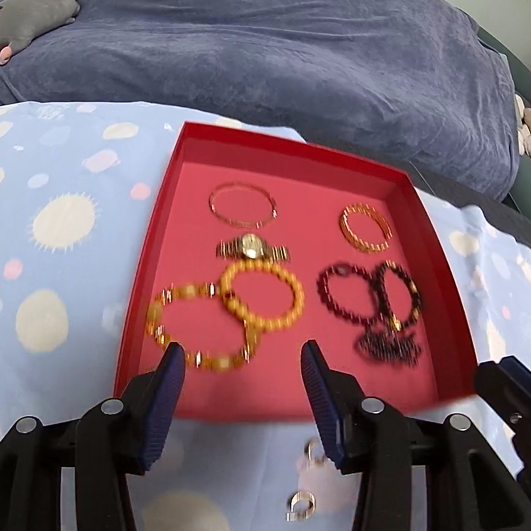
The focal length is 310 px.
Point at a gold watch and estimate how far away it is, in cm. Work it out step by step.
Pixel: (247, 246)
Endpoints: (218, 244), (287, 249)
Size in pixels = sqrt((287 - 218)^2 + (249 - 244)^2) = 69 px
Physical size ≈ 5.7 cm
Depth = focal length * physical size / size in pixels = 310 * 5.7 / 69 = 25.6 cm
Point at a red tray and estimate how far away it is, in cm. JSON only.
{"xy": [313, 181], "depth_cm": 30.9}
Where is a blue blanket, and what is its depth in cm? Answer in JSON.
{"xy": [305, 38], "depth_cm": 81.4}
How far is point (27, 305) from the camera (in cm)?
18.4
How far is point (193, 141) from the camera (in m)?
0.27
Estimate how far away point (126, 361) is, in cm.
14.8
